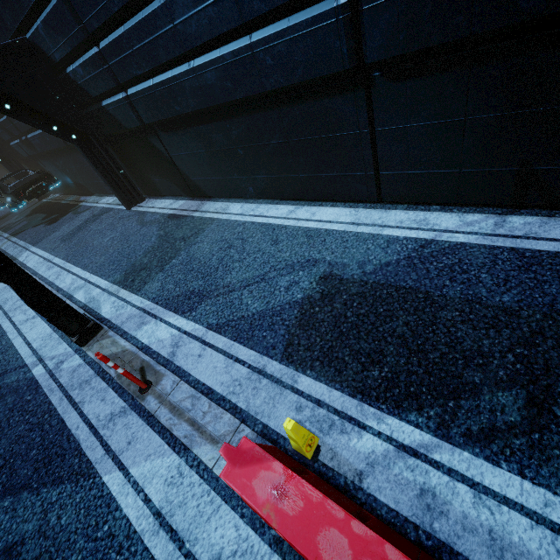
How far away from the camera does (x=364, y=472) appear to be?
2637mm

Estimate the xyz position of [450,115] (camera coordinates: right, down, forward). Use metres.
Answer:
(2.34, -2.26, 3.85)

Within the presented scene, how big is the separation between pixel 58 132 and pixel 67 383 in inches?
304

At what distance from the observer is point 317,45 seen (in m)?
3.92

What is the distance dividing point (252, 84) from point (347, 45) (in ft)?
5.94

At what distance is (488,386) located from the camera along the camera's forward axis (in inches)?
109

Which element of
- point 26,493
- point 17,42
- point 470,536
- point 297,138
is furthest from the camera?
point 17,42

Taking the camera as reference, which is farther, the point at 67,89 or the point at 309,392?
the point at 67,89

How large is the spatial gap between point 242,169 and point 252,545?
6.73 metres

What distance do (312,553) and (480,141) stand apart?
4932mm

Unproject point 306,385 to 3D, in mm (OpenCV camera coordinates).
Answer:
(324, 1282, 3404)

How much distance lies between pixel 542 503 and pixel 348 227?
13.8ft

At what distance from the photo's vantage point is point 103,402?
169 inches

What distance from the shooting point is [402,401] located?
294cm

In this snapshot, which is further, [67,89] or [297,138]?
[67,89]

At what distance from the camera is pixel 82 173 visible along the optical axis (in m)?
12.8

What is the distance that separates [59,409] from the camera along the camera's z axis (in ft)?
14.7

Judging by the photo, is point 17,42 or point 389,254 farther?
point 17,42

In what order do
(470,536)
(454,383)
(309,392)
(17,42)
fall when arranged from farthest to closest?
1. (17,42)
2. (309,392)
3. (454,383)
4. (470,536)

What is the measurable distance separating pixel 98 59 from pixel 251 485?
8.97 metres

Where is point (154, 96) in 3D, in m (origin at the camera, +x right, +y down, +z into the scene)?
(-2.87, -4.19, 6.40)

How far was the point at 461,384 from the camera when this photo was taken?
9.39 ft

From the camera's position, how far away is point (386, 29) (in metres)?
3.41
